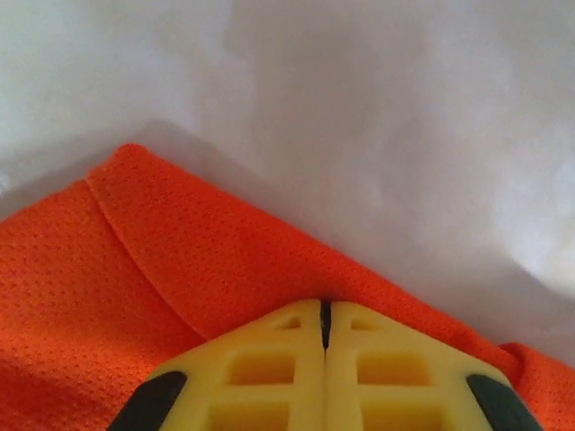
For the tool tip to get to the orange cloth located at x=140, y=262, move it 3.3 cm to the left, 2.0 cm up and 0.5 cm back.
